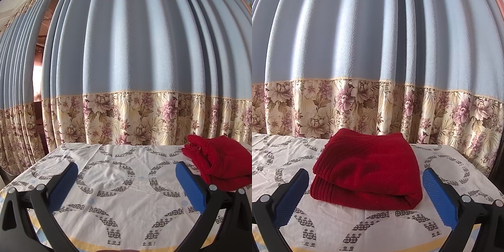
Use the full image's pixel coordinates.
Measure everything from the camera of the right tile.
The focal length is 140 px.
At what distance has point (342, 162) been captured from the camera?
9.41 inches

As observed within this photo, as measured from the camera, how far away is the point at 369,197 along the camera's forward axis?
0.225 m

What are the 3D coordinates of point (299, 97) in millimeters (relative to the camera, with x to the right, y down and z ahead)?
(-386, -148, 596)

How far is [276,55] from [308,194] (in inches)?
30.26

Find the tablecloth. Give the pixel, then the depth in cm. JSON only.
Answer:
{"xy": [387, 230], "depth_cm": 18.4}

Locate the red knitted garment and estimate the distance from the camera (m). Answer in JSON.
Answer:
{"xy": [367, 169], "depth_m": 0.245}

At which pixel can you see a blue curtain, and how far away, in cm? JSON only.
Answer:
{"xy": [364, 43], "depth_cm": 61.0}

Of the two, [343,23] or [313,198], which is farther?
[343,23]

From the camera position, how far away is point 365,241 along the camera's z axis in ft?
0.520

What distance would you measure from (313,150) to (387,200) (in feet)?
1.008

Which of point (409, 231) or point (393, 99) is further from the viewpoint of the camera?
point (393, 99)

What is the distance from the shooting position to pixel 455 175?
0.348 metres

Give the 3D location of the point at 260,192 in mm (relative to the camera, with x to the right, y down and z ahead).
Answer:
(-253, 144, 194)

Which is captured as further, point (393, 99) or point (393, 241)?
point (393, 99)

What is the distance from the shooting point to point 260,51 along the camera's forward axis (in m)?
0.517

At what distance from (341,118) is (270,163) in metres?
0.391

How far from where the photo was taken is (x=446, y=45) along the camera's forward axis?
0.609 metres

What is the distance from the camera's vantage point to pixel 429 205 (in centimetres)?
24.0

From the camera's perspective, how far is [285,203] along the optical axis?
0.056 meters

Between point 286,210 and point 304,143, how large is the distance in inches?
17.79
